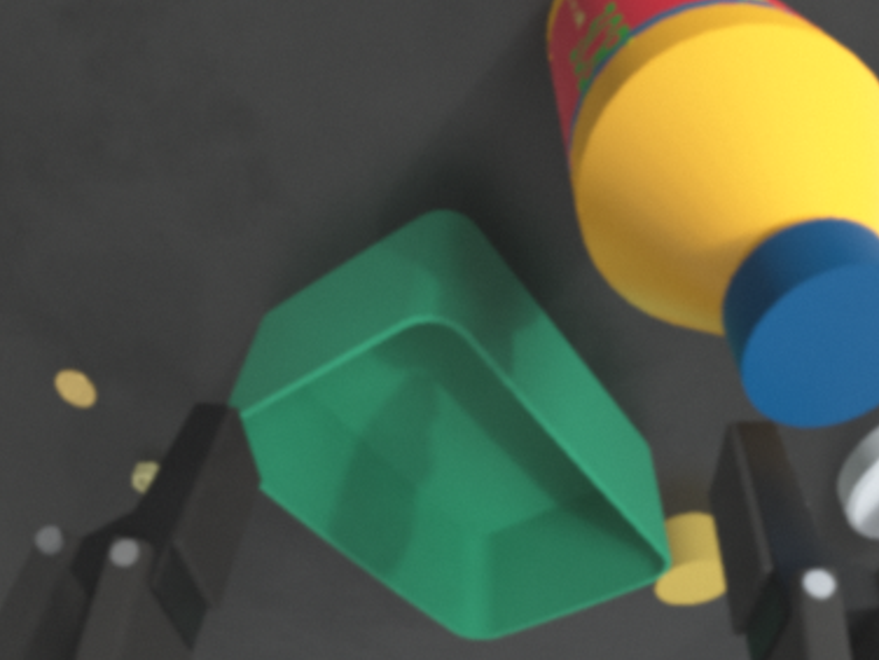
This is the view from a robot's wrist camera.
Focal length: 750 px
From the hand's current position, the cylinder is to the right.
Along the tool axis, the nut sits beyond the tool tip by 12.9 cm.
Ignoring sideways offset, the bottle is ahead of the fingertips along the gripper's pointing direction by 1.1 cm.
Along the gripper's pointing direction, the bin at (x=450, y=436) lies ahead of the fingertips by 14.3 cm.
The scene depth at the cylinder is 35.1 cm.
